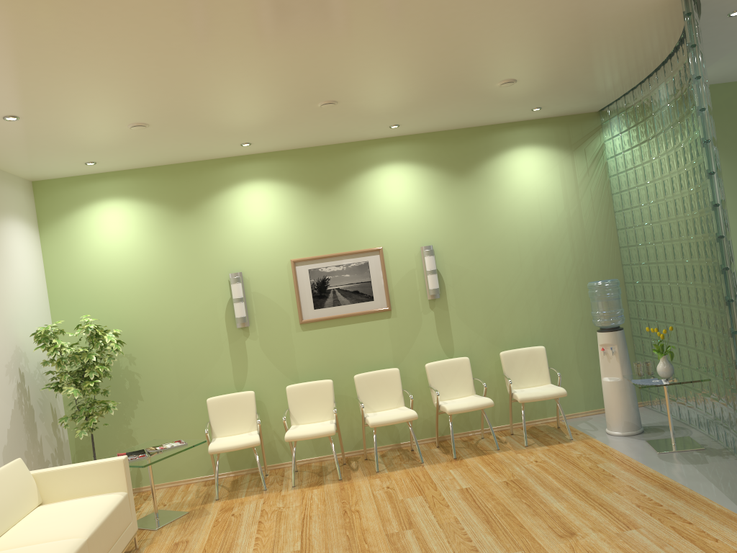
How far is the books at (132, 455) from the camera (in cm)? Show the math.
Endpoints: (118, 456), (146, 451)
Real size ≈ 24.4 cm
Size in pixels = √((146 − 118)² + (456 − 451)²) = 28 px
Focal length ≈ 640 px
Distance from the camera = focal length × real size / size in pixels = 640 × 24.4 / 28 = 557.7 cm
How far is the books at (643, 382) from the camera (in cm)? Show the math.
Endpoints: (632, 382), (651, 381)
Real size ≈ 16.7 cm
Size in pixels = √((651 − 632)² + (382 − 381)²) = 19 px
Distance from the camera = focal length × real size / size in pixels = 640 × 16.7 / 19 = 562.5 cm
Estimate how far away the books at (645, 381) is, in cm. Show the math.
Endpoints: (632, 382), (660, 381)
Real size ≈ 24.5 cm
Size in pixels = √((660 − 632)² + (382 − 381)²) = 28 px
Distance from the camera = focal length × real size / size in pixels = 640 × 24.5 / 28 = 560.0 cm
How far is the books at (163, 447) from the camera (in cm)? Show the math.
Endpoints: (145, 452), (185, 441)
Real size ≈ 37.1 cm
Size in pixels = √((185 − 145)² + (452 − 441)²) = 41 px
Distance from the camera = focal length × real size / size in pixels = 640 × 37.1 / 41 = 579.1 cm
